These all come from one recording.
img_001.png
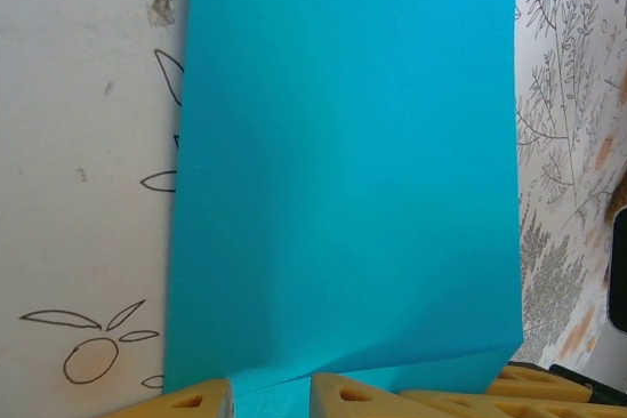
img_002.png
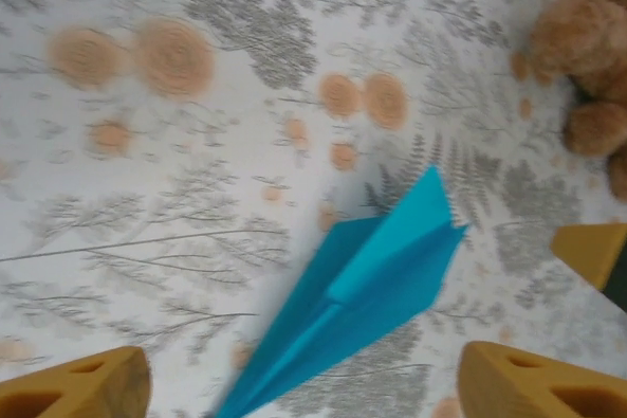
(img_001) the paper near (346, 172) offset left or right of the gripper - right 0.6 inches
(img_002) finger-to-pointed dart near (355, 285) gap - 5.7 inches
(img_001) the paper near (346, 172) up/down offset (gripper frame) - up 1.6 inches
